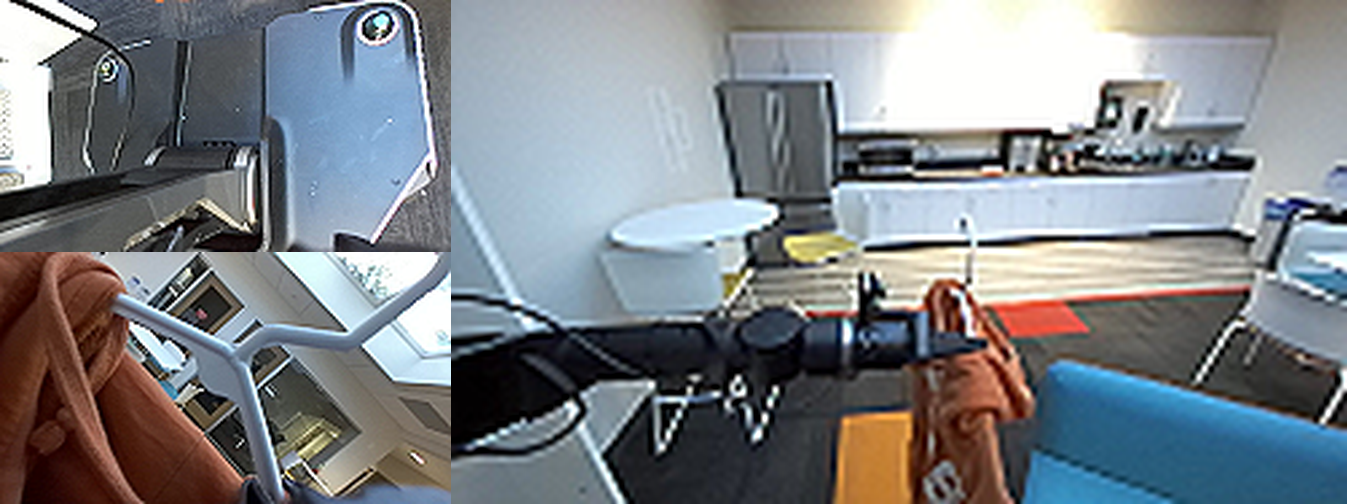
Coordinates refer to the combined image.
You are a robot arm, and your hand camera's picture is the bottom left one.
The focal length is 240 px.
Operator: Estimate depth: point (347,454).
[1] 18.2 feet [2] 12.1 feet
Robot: 2
